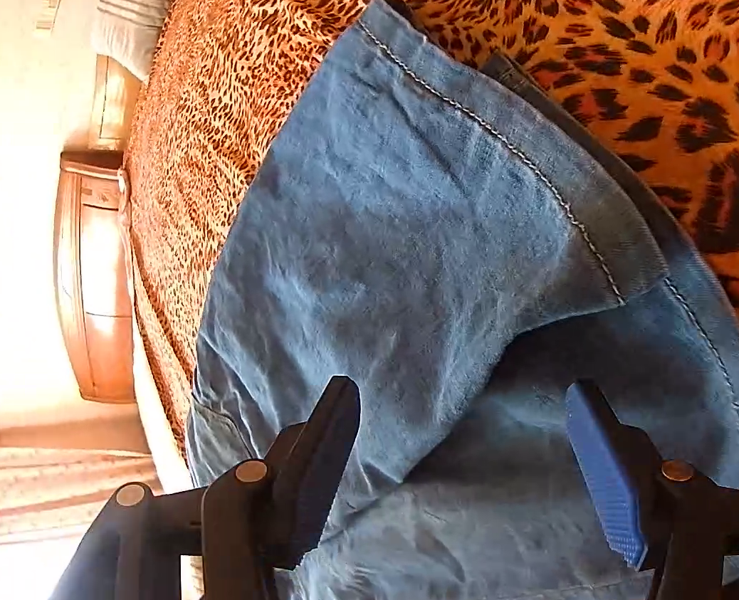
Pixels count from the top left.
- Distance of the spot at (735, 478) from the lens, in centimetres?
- 9.1 centimetres.
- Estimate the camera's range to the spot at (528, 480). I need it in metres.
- 0.159 metres.
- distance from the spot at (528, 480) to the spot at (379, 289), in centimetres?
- 10.8 centimetres.
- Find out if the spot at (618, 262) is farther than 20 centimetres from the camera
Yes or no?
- No.
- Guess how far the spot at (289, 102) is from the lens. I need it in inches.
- 11.8 inches.
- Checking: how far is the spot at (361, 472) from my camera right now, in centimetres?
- 22.9 centimetres.
